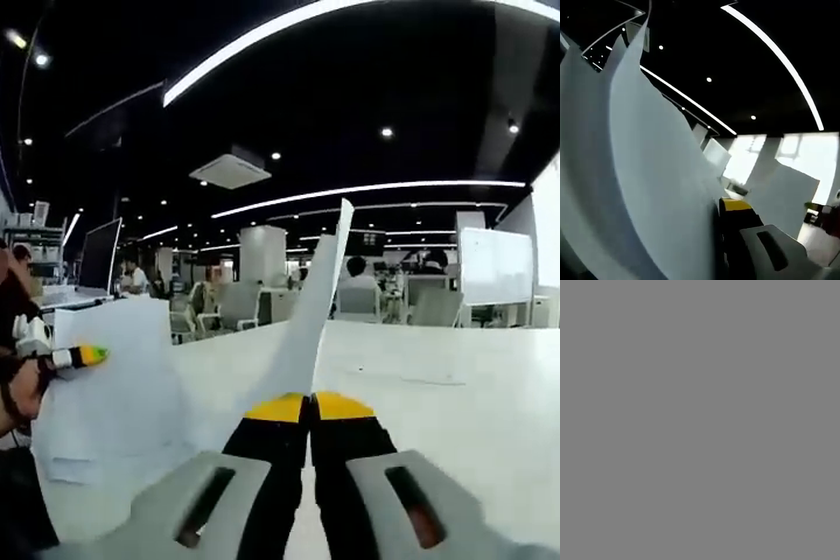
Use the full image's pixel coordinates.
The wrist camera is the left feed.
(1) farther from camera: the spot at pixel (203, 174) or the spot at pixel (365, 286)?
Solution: the spot at pixel (203, 174)
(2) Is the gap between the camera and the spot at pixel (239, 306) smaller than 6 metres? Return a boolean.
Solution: true
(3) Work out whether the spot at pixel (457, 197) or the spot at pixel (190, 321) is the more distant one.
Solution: the spot at pixel (457, 197)
